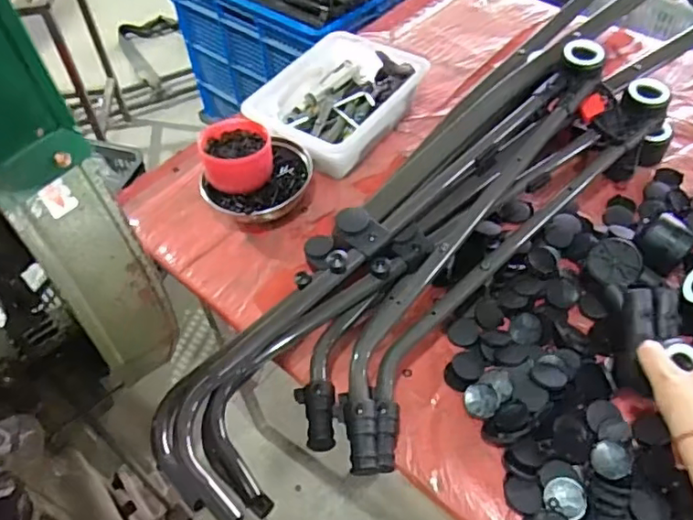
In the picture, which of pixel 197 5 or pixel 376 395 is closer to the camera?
pixel 376 395

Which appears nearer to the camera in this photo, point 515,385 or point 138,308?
point 138,308

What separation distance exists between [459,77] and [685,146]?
0.355 metres

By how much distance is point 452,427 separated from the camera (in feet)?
1.920

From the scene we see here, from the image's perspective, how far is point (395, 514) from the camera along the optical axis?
4.323 ft

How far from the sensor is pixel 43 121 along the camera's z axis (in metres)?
0.435

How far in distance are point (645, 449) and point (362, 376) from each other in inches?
10.66

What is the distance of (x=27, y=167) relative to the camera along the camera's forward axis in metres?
0.434

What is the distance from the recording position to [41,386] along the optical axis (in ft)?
2.377

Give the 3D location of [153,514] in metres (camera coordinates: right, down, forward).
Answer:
(-0.282, 0.371, 0.850)

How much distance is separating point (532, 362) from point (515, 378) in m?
0.026

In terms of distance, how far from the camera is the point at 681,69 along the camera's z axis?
931mm

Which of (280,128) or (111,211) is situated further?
(280,128)

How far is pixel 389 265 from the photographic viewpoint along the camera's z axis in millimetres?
627

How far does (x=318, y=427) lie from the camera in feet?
1.761

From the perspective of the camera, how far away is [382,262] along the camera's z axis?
623 mm

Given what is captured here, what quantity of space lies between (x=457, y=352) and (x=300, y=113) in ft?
1.526

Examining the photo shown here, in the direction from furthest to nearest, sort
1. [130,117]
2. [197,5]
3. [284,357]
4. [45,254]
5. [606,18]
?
[130,117], [197,5], [606,18], [284,357], [45,254]

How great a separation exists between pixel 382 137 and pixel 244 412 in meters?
0.833

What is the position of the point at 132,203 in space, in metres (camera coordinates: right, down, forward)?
(-0.311, -0.081, 0.845)

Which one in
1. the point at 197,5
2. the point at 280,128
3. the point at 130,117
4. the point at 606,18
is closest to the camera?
the point at 280,128

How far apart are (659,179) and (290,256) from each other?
1.658ft

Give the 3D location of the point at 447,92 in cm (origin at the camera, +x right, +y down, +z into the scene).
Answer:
(16.5, -27.3, 95.1)
